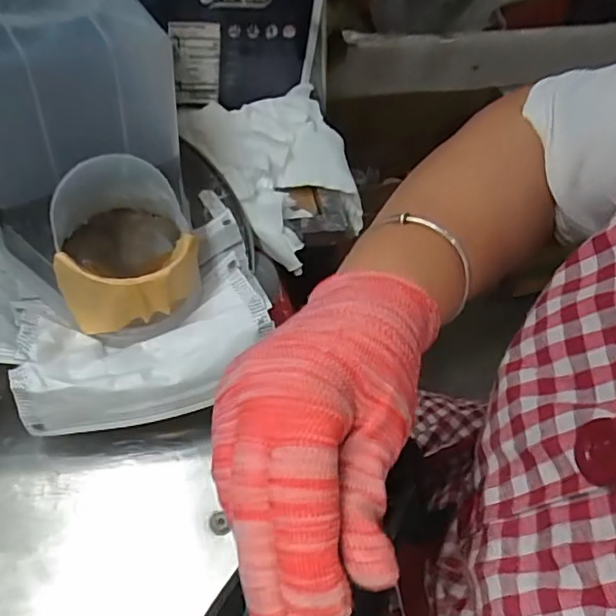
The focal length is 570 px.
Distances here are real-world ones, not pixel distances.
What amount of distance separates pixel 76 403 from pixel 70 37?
0.221m

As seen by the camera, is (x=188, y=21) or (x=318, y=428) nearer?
(x=318, y=428)

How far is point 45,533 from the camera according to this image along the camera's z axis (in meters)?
0.346

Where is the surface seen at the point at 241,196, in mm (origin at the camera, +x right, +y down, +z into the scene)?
(-58, -96, 490)

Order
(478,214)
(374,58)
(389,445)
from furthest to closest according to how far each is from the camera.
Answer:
(374,58) → (478,214) → (389,445)

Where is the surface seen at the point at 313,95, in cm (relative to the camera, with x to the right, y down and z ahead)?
(0.5, -22.1, 59.3)

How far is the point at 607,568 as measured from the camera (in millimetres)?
189

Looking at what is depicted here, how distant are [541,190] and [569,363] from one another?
0.119 m

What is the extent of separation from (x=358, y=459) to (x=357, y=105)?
1156 millimetres

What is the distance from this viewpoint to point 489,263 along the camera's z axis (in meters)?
0.327

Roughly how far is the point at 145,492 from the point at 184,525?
0.034 meters

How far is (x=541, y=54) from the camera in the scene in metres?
1.383

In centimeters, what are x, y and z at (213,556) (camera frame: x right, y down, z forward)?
(-5.7, 15.1, 34.3)

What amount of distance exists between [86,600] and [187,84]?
446 mm

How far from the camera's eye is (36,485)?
365 mm

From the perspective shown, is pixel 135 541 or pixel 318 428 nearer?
pixel 318 428

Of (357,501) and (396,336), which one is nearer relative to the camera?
(357,501)

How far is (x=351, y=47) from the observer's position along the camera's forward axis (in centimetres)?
116.8

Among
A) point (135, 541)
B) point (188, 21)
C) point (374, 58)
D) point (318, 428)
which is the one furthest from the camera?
point (374, 58)

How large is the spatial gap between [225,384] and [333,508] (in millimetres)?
64

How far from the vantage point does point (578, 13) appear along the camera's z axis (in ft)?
4.700

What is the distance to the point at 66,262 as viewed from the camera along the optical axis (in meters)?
0.356

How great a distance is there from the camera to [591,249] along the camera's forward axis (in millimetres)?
273
